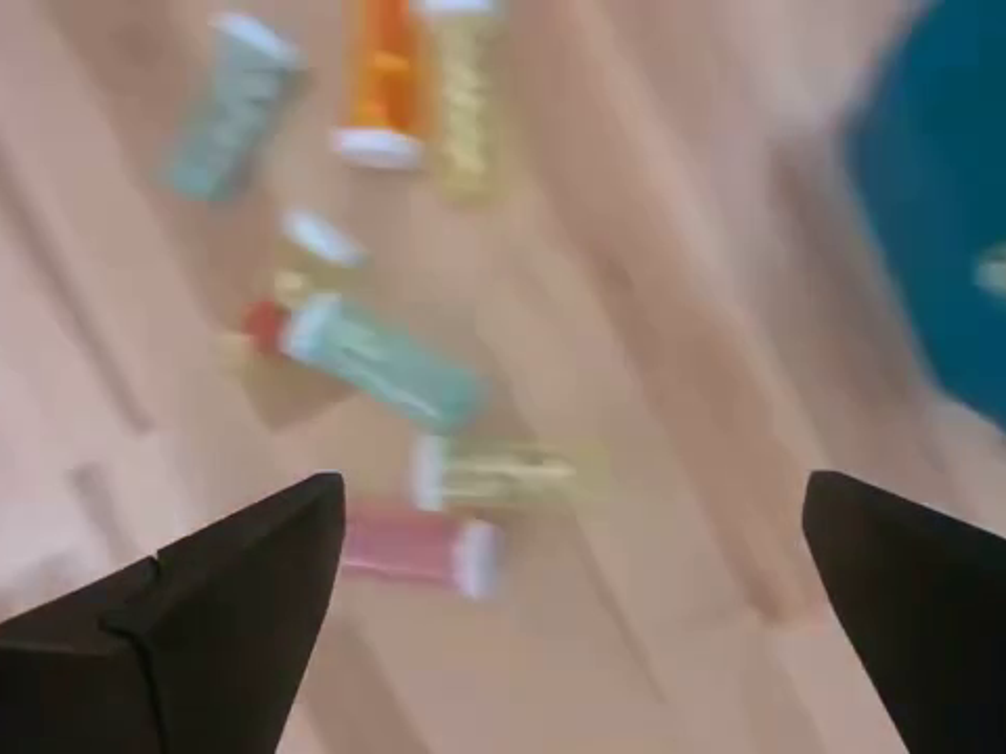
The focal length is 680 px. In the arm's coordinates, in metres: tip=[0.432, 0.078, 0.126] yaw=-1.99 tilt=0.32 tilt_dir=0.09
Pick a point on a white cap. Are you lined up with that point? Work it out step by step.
White cap: pixel (376, 147)
Where the gripper would land: (602, 403)
Error right in the image ≈ -0.073 m
Error up in the image ≈ 0.086 m
Image right, in the arm's axes = (cos(yaw), sin(yaw)) = (cos(-1.99), sin(-1.99)) = (-0.407, -0.913)
Image up, in the arm's axes = (-sin(yaw), cos(yaw)) = (0.913, -0.407)
Move = error right · image right + error up · image up = -0.073 · (-0.407, -0.913) + 0.086 · (0.913, -0.407) = (0.108, 0.032) m
Goal = tip + move = (0.432, 0.078) + (0.108, 0.032) = (0.540, 0.110) m
Distance to move = √(0.108² + 0.032²) = 0.113 m
Lined up (within 0.02 m)? 0.113 ≥ 0.02, so no
